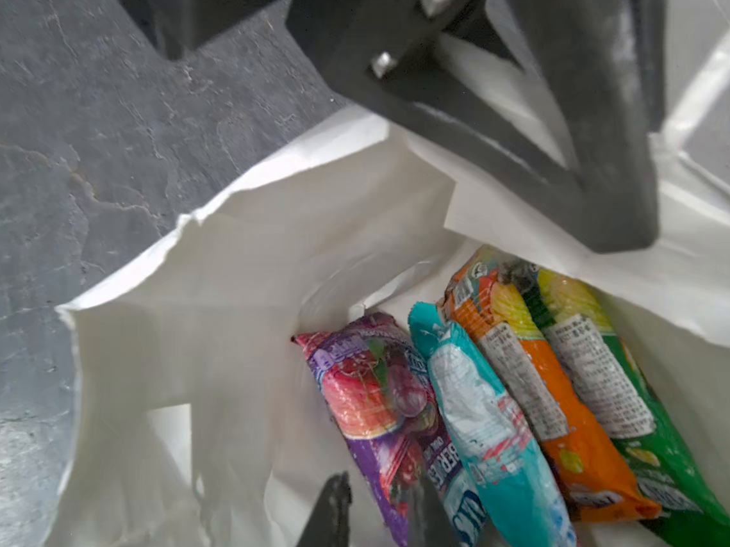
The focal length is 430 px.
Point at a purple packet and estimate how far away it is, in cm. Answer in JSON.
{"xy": [366, 365], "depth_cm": 24.9}
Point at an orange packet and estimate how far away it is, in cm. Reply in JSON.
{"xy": [486, 306], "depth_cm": 24.2}
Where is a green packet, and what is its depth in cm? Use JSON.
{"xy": [648, 442], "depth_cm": 20.3}
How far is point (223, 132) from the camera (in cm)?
40.5
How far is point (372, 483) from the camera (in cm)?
22.4
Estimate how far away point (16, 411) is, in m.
0.265
